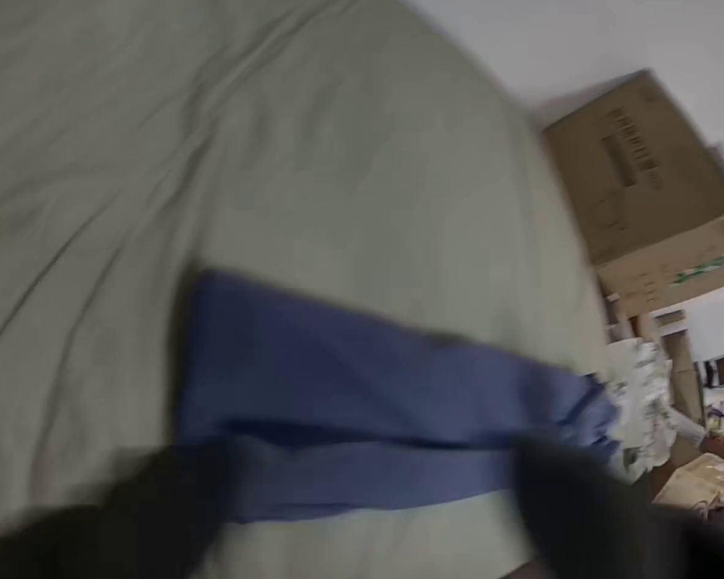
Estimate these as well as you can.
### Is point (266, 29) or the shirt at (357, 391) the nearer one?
The shirt at (357, 391).

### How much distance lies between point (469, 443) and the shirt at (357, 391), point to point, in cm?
13.0 centimeters.

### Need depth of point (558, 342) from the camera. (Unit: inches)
19.6 inches.

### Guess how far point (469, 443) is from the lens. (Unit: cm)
27.8 centimeters.

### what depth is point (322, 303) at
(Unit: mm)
235 millimeters.

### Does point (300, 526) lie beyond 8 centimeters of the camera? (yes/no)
Yes.

